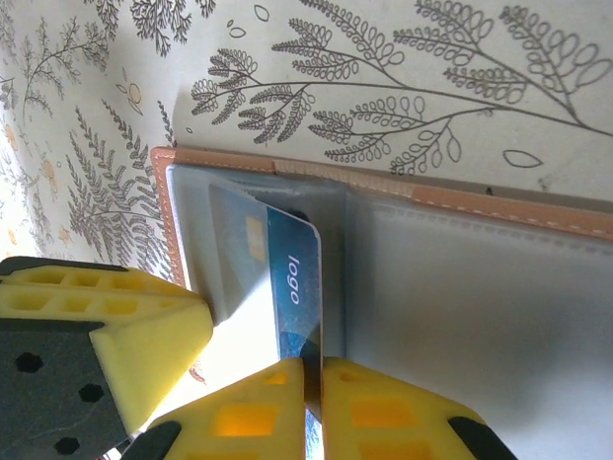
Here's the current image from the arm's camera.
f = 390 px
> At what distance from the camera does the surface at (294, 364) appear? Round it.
Approximately 9 centimeters
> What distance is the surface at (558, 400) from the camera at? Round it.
Approximately 7 centimeters
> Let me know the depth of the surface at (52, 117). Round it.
Approximately 20 centimeters
